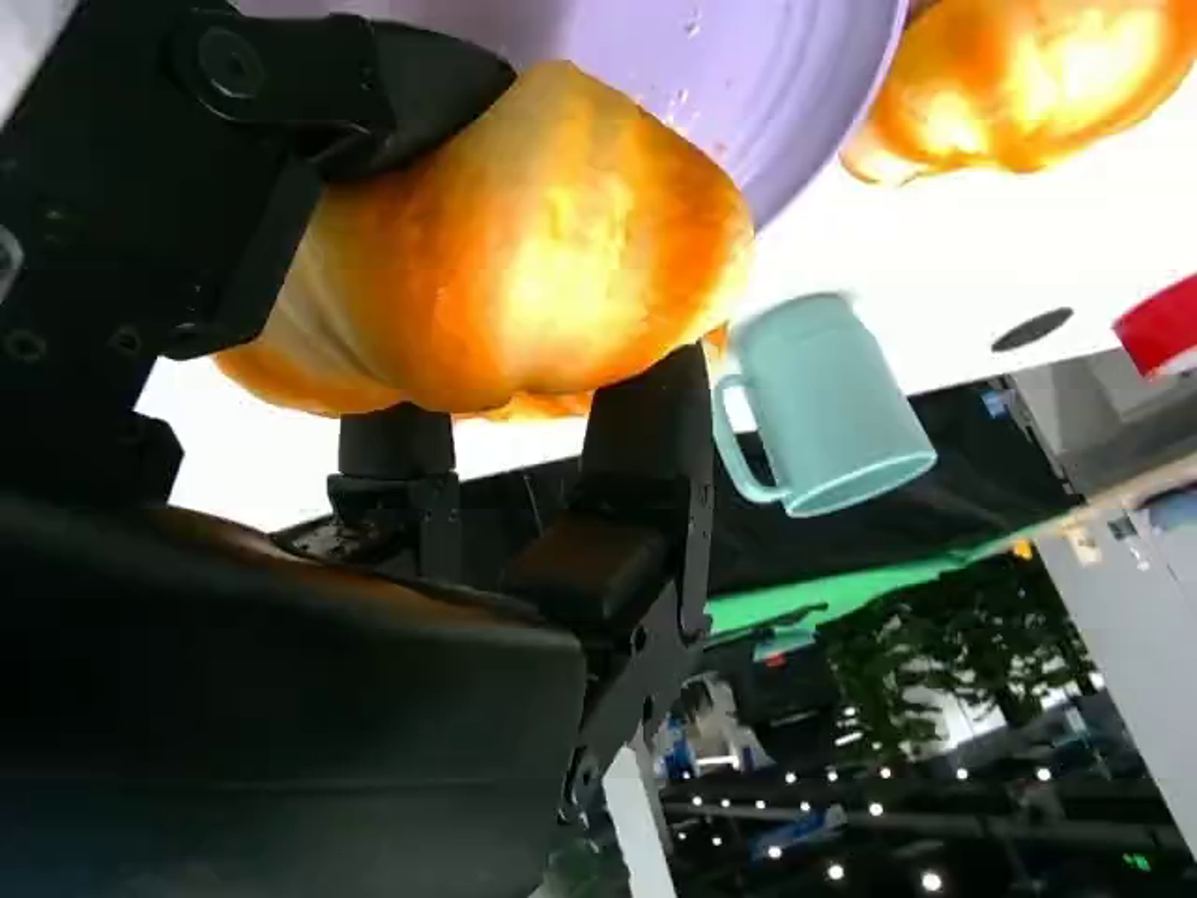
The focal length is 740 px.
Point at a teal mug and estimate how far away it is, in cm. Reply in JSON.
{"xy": [846, 440], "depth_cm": 34.0}
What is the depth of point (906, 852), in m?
3.568
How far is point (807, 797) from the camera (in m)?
3.790
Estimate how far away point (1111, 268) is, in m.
0.456
